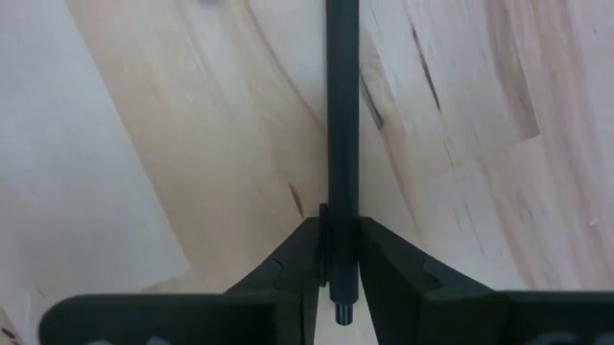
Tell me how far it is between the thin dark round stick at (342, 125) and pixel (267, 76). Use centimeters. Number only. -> 2.6
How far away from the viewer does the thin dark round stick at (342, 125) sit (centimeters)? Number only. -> 8.6
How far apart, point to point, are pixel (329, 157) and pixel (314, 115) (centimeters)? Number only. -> 1.3
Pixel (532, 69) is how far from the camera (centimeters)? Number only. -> 9.0
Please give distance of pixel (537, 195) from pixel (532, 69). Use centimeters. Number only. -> 3.8
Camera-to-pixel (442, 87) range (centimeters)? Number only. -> 9.0
